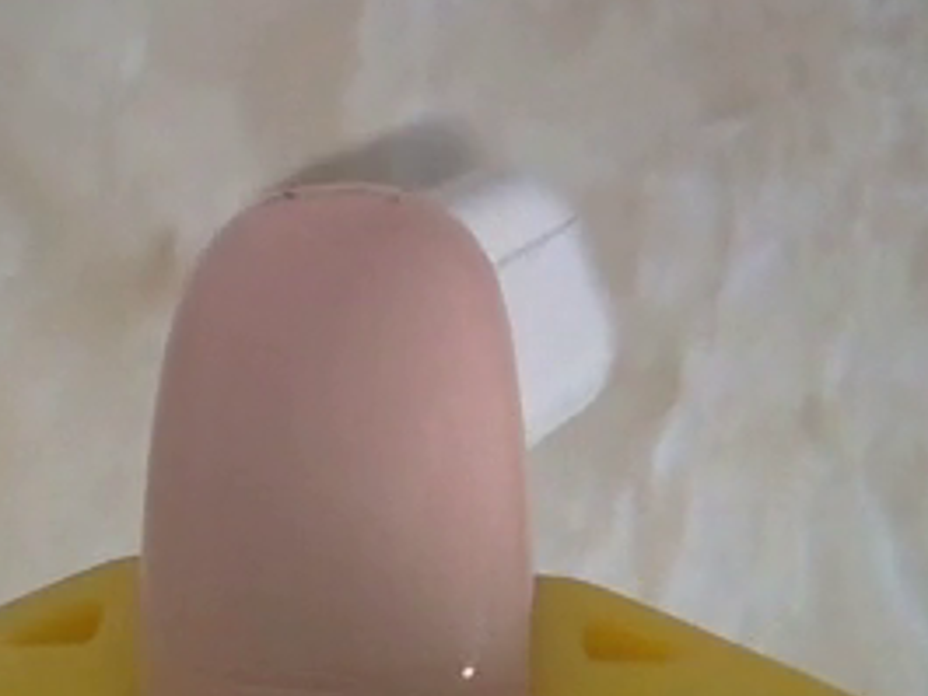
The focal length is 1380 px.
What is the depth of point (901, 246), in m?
0.350
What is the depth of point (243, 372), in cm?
7.1
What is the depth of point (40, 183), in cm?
19.5
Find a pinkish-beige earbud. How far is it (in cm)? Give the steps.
Position in the image: (337, 582)
Edge pixels: (141, 580), (530, 580)
Apparent size = 530 − 141 = 389 px
Physical size ≈ 2.0 cm
Distance from the camera = focal length × physical size ÷ apparent size = 1380 × 2.0 ÷ 389 = 7.1 cm
